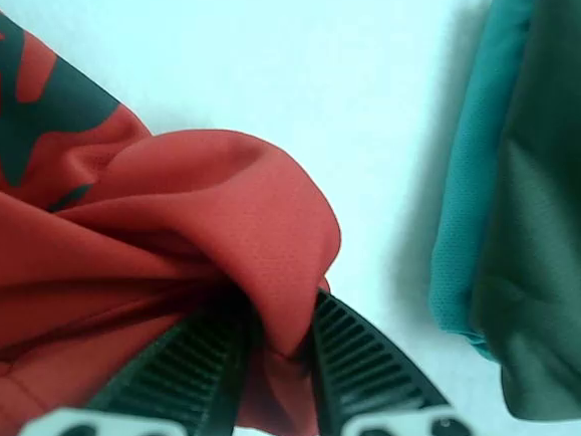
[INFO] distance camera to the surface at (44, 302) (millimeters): 123
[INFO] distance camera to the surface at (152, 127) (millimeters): 162
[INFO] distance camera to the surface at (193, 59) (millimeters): 168
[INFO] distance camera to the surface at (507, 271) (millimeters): 127
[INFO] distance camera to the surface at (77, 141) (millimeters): 138
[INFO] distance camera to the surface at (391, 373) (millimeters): 90
